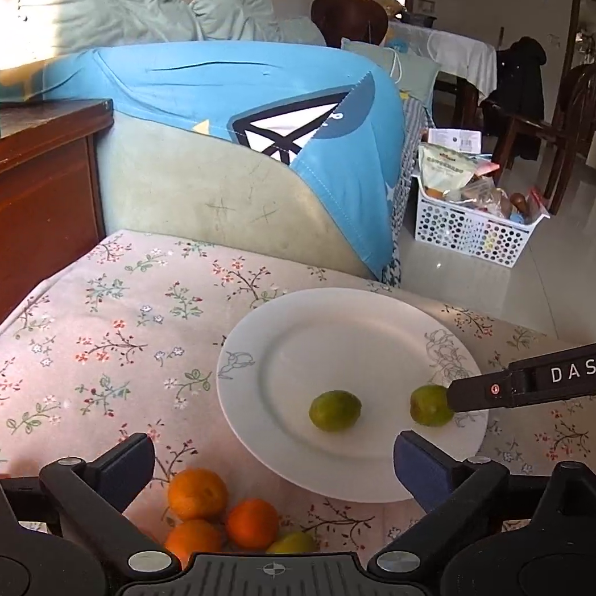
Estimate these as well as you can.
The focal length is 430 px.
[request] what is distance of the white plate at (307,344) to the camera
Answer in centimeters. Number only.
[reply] 34.0
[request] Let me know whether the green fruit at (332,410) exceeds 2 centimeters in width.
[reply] yes
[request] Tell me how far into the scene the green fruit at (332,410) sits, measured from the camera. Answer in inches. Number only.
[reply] 10.8
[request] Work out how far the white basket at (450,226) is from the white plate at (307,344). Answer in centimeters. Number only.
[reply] 102.1
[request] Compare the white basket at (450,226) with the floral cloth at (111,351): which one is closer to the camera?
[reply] floral cloth
